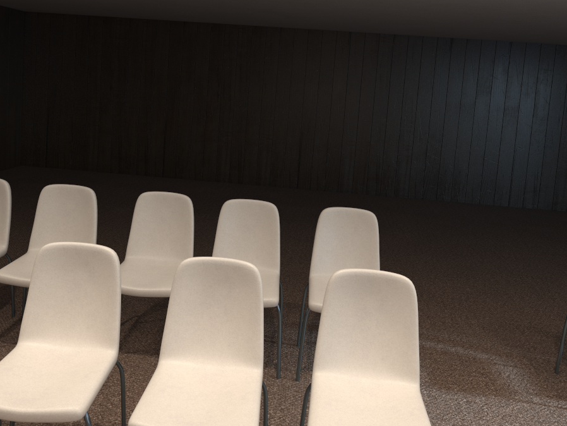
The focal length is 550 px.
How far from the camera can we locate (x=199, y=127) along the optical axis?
8532 millimetres

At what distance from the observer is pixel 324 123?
27.6 feet

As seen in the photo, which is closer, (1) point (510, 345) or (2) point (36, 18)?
(1) point (510, 345)

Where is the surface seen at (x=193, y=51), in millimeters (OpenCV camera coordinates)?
(-1390, -2477, 8268)

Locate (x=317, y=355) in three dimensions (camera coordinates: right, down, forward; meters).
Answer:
(0.14, 0.58, 2.40)

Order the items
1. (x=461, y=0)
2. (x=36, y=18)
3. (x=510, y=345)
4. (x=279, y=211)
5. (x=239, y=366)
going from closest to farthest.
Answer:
(x=239, y=366)
(x=510, y=345)
(x=461, y=0)
(x=279, y=211)
(x=36, y=18)

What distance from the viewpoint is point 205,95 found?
27.6 ft

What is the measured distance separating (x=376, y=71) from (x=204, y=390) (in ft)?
22.3

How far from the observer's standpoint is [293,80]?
8.29m

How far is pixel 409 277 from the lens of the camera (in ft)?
16.7

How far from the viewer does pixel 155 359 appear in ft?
11.0

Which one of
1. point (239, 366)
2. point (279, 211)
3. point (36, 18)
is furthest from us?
point (36, 18)

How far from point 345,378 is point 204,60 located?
677 cm

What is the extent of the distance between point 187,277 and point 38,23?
7.57 m

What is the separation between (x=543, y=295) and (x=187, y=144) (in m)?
5.53

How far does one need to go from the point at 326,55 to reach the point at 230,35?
151cm

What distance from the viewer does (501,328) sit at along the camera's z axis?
4192mm

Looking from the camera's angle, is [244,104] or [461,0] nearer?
[461,0]

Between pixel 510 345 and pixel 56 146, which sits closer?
pixel 510 345

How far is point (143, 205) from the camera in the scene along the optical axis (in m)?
3.55

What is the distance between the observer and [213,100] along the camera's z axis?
843 centimetres

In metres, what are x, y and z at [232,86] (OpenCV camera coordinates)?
(-0.79, -1.94, 8.36)

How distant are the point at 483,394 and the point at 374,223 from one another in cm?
110
